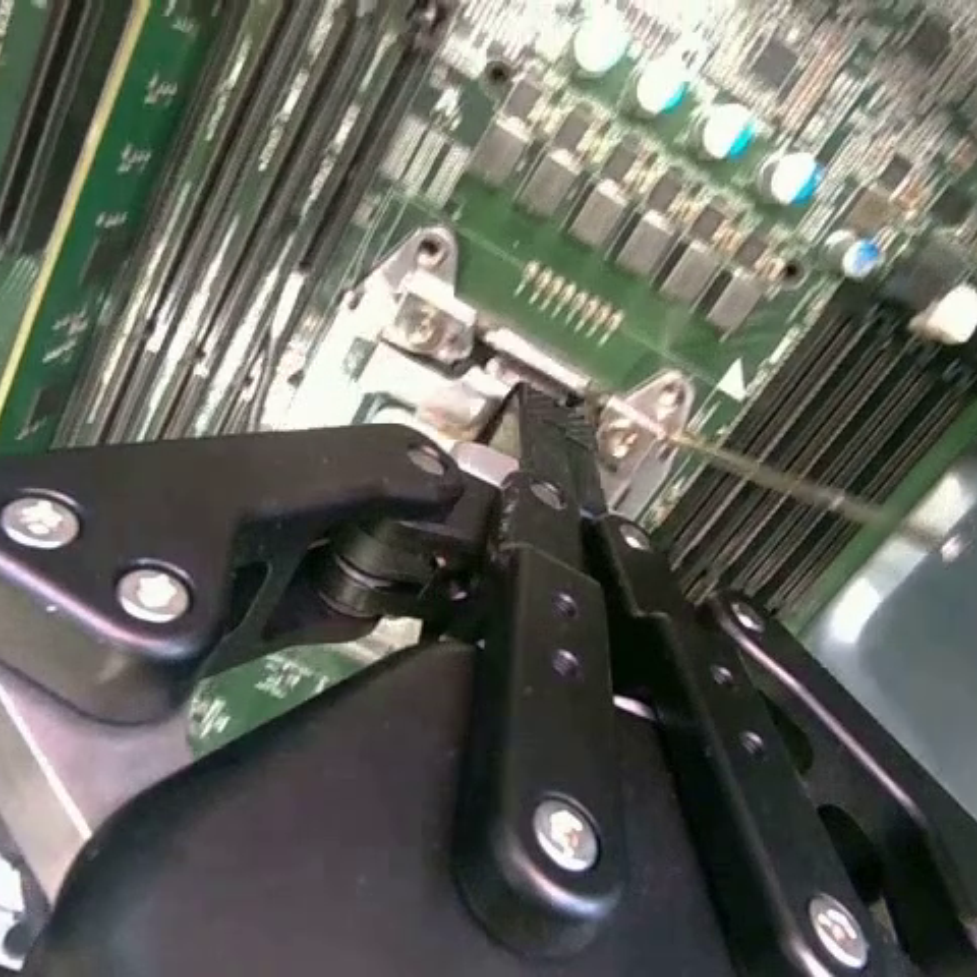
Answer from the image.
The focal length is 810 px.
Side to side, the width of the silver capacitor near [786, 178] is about 1.1 cm.
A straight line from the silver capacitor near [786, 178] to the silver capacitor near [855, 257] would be 2.0 cm long.
